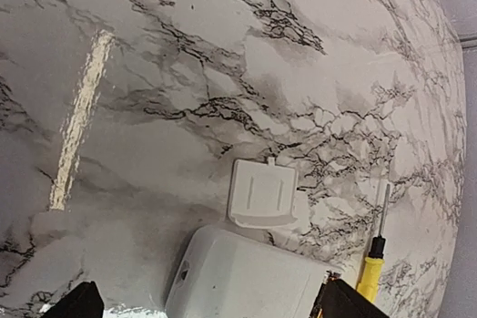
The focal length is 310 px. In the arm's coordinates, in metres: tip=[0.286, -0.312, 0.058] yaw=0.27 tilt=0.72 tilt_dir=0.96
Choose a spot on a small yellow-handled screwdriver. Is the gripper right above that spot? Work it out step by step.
Small yellow-handled screwdriver: pixel (368, 287)
Going straight down, the gripper lands at: (151, 257)
Gap right in the image ≈ 0.187 m
Gap up in the image ≈ -0.077 m
Image right, in the arm's axes = (cos(yaw), sin(yaw)) = (cos(0.27), sin(0.27)) = (0.964, 0.267)
Image up, in the arm's axes = (-sin(yaw), cos(yaw)) = (-0.267, 0.964)
Move = gap right × image right + gap up × image up = 0.187 × (0.964, 0.267) + (-0.077) × (-0.267, 0.964) = (0.201, -0.024) m
Target = tip + move = (0.286, -0.312) + (0.201, -0.024) = (0.487, -0.336) m
Length of the move = √(0.201² + (-0.024)²) = 0.202 m
Lined up (within 0.02 m)? 0.202 ≥ 0.02, so no
